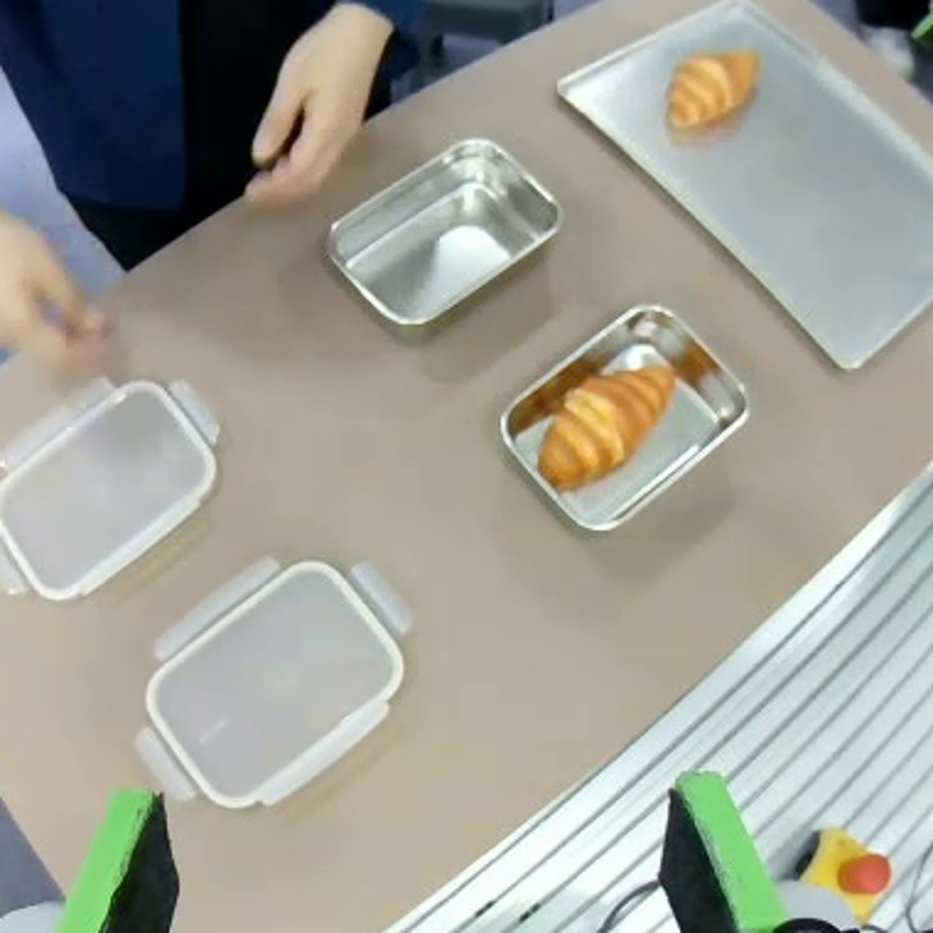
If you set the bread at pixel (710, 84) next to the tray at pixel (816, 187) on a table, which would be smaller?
The bread.
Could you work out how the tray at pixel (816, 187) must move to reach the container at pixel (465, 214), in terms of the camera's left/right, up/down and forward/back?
36.0 cm left; 5.7 cm down; 0.4 cm back.
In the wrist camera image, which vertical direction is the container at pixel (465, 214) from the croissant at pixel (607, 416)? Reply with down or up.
Up.
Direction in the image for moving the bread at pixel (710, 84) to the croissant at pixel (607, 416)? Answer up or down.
Down.
